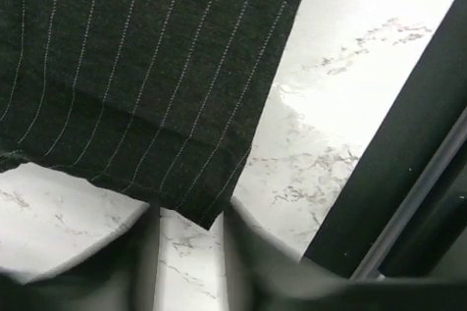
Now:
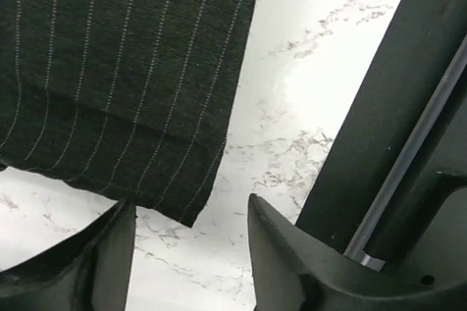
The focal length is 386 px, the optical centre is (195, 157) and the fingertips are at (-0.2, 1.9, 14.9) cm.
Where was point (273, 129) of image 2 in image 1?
[299, 143]
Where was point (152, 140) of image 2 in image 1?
[176, 142]
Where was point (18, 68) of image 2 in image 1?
[46, 65]
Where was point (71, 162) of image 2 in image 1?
[92, 159]
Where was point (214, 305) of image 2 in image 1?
out of view
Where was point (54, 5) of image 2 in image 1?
[92, 5]
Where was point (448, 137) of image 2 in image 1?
out of view
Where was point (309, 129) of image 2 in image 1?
[335, 147]
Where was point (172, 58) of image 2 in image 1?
[205, 64]
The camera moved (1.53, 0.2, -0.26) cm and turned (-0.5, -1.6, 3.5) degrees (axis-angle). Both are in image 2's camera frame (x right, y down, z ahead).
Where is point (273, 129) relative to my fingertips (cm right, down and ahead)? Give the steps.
Same point in image 1: (299, 143)
Lens distortion: small
Without the rotation = (299, 143) rotated by (0.5, 1.6, -3.5) degrees = (310, 133)
Disparity in x = 310 - 273 = 37 px
Pixels from centre = 310 - 195 = 115 px
Depth = (focal length · move right - pixels from centre · move ahead) / disparity = (386 · 1.53 - 115 · (-0.26)) / 37 = (590.58 - (-29.9)) / 37 = 620.48 / 37 = 16.8 cm
Right of the camera = (x - centre x) · depth / focal length = (273 - 195) · 16.8 / 386 = 3.4 cm
Down from the camera = (y - centre y) · depth / focal length = (129 - 157) · 16.8 / 386 = -1.2 cm
Offset = (right, down, depth) - fingertips = (3.4, -1.2, 16.8) - (-0.2, 1.9, 14.9) = (3.6, -3.1, 1.9) cm
If I closed now, would that point be between the fingertips? no
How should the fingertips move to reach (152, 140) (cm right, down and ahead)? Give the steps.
Same point in image 1: (176, 142)
Lens distortion: small
Without the rotation = (176, 142) rotated by (0.5, 1.6, -3.5) degrees = (186, 140)
Disparity in x = 186 - 152 = 34 px
Pixels from centre = 186 - 195 = -9 px
Depth = (focal length · move right - pixels from centre · move ahead) / disparity = (386 · 1.53 - (-9) · (-0.26)) / 34 = (590.58 - 2.34) / 34 = 588.24 / 34 = 17.3 cm
Right of the camera = (x - centre x) · depth / focal length = (152 - 195) · 17.3 / 386 = -1.9 cm
Down from the camera = (y - centre y) · depth / focal length = (140 - 157) · 17.3 / 386 = -0.8 cm
Offset = (right, down, depth) - fingertips = (-1.9, -0.8, 17.3) - (-0.2, 1.9, 14.9) = (-1.7, -2.7, 2.4) cm
If I closed now, would that point be between the fingertips? no
